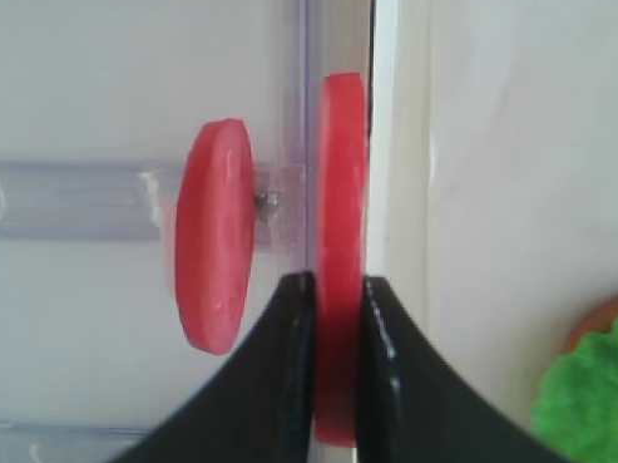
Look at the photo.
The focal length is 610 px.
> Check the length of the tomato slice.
roughly 6.6 centimetres
